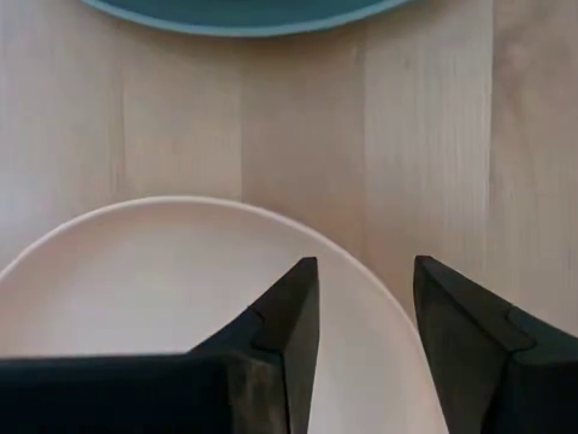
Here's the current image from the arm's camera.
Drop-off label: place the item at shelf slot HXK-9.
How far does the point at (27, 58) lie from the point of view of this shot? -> I'd say 164 mm.
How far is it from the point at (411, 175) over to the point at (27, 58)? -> I get 157 mm.
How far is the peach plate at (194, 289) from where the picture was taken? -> I'd estimate 156 mm.
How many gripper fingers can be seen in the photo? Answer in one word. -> Two
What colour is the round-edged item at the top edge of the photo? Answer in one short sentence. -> It is a dull teal colour.
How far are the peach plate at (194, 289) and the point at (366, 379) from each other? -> Approximately 75 mm.
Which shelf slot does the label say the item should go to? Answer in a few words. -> Shelf slot HXK-9
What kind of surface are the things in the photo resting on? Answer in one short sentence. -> They are resting on a light wooden surface.
